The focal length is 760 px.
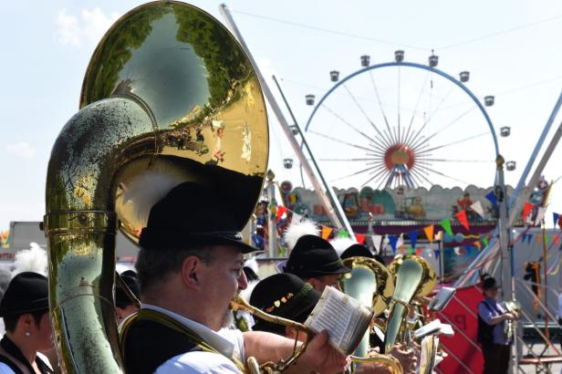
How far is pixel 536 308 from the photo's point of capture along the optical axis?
902 inches

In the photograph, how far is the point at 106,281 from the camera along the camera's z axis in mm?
1521

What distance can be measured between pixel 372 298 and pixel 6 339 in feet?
8.71

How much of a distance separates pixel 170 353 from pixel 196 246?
28 centimetres

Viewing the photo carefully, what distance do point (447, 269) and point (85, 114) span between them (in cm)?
3258

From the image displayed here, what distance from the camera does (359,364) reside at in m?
3.69

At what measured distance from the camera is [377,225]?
3731 centimetres

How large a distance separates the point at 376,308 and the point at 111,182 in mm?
3850

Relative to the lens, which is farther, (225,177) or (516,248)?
(516,248)

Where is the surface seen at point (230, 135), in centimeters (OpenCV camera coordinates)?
(-13, -13, 194)

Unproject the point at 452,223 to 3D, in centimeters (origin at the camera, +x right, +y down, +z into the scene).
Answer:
(828, 178, 3669)

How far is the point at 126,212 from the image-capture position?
1.90m

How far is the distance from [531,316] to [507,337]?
530 inches

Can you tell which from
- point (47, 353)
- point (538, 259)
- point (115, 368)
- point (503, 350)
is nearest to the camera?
point (115, 368)

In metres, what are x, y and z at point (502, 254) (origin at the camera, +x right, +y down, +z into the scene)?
(3.62, 1.11, 12.48)

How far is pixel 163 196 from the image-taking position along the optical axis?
1.88 meters

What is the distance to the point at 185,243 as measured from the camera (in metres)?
1.82

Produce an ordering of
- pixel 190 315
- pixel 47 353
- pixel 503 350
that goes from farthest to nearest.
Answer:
pixel 503 350 → pixel 47 353 → pixel 190 315

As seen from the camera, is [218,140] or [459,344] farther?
[459,344]

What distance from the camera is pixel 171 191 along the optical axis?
1.87 meters

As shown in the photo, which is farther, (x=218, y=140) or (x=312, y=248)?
(x=312, y=248)

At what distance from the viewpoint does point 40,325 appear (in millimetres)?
3229

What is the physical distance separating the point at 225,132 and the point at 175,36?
268mm
